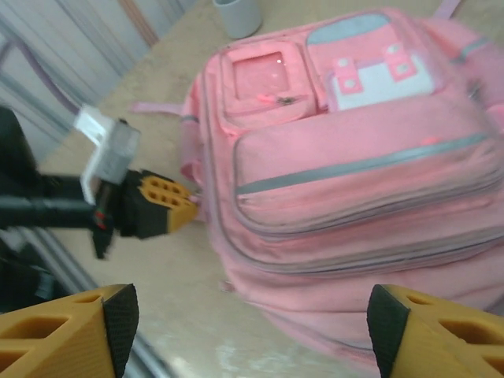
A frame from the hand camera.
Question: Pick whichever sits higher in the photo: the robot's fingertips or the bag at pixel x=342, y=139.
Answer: The bag at pixel x=342, y=139.

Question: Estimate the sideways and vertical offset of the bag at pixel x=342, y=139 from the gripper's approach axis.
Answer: Right by 9 cm; down by 2 cm.

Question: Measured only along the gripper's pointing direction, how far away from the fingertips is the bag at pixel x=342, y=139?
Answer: 22 cm.

